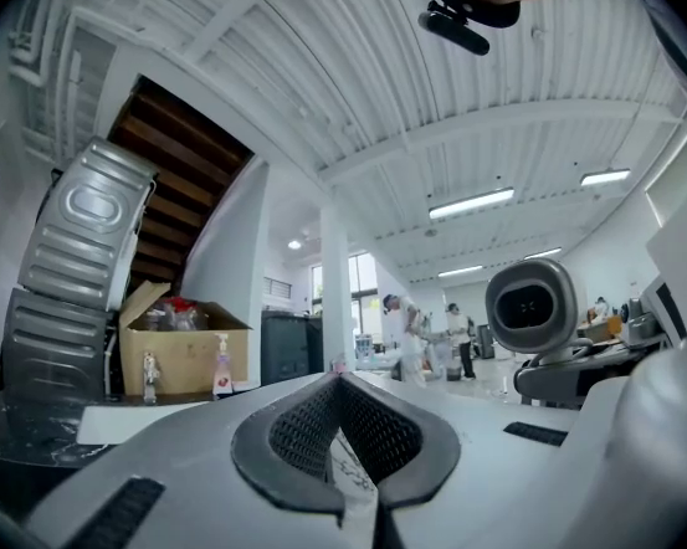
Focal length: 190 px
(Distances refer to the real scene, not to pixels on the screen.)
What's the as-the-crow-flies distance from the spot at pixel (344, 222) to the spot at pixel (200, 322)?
1.88 m
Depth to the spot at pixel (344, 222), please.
2.31 m
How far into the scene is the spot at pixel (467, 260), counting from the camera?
4.41 m
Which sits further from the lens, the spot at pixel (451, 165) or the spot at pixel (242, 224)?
The spot at pixel (451, 165)
